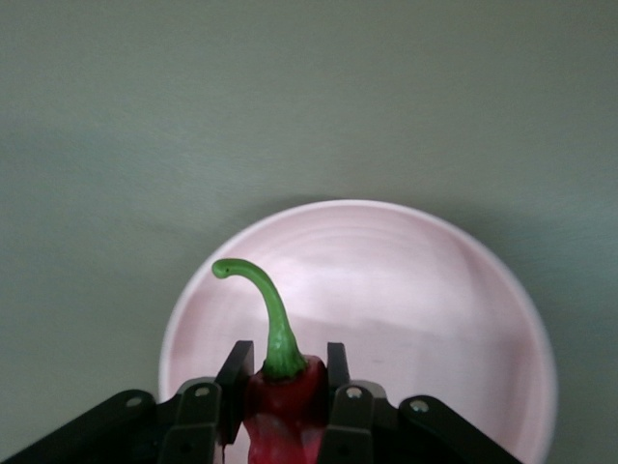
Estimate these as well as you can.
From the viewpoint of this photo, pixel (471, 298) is 7.7 in away.
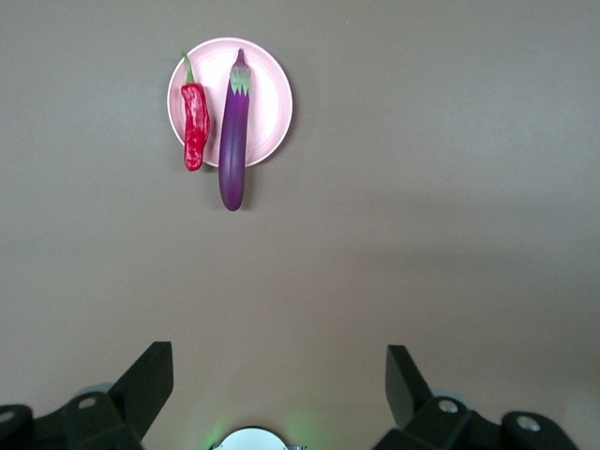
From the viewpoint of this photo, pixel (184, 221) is 25.1 in away.
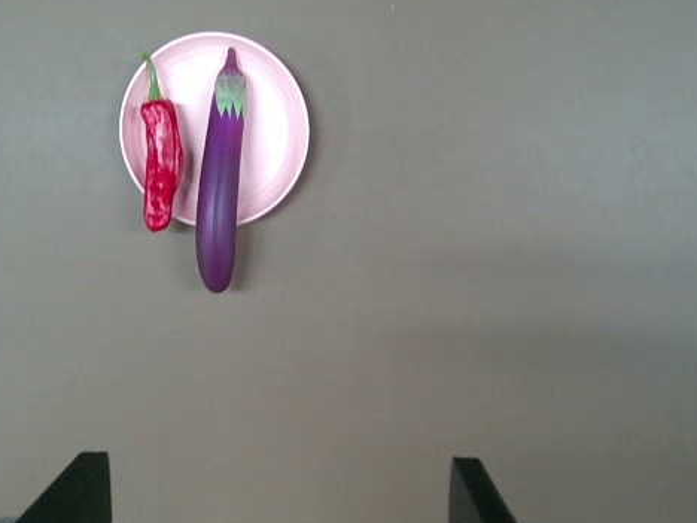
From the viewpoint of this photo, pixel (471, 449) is 26.5 in away.
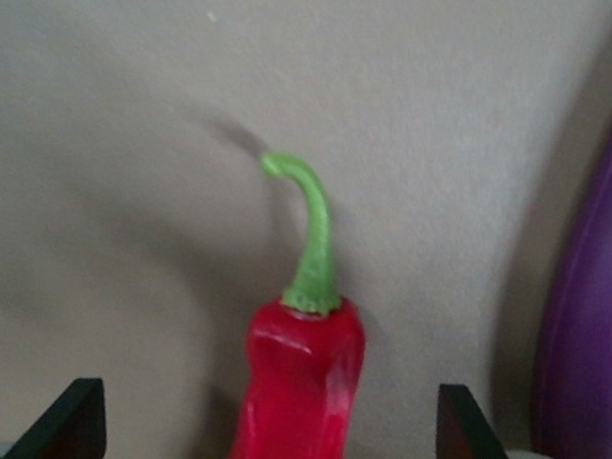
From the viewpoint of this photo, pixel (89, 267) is 7.1 in away.
